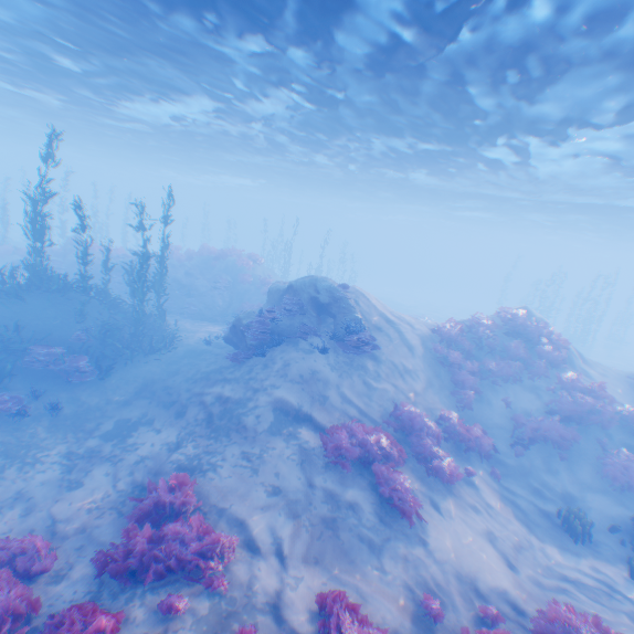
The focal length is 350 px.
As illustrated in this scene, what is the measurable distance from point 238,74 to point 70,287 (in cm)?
1169

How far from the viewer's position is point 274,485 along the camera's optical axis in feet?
29.5

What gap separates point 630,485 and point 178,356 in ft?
57.8

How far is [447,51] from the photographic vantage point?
1132 cm

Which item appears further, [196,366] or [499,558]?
[196,366]

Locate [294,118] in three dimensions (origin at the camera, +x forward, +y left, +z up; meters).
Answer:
(20.08, 1.32, 11.21)

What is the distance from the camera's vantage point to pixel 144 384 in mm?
13434

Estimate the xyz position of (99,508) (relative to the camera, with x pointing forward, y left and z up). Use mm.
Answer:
(8597, 5440, -4794)

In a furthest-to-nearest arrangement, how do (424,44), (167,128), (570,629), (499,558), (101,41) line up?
1. (167,128)
2. (101,41)
3. (424,44)
4. (499,558)
5. (570,629)

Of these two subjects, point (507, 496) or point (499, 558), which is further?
point (507, 496)

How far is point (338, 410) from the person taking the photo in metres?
11.7

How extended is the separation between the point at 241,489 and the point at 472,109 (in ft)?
55.4

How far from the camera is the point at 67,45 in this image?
1522 cm

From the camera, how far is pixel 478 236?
258 ft

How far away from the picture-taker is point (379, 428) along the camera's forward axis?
1136cm

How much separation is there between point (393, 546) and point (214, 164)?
1636 inches

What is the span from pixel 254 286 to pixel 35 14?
1675 cm

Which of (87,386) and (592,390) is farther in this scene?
(592,390)

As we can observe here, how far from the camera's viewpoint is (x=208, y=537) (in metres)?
6.98

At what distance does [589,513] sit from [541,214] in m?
34.6

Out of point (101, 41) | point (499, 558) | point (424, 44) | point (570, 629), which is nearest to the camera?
point (570, 629)

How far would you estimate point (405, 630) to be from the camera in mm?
6632

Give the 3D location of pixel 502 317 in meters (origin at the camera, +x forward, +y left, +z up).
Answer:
(18.16, -9.28, -0.04)
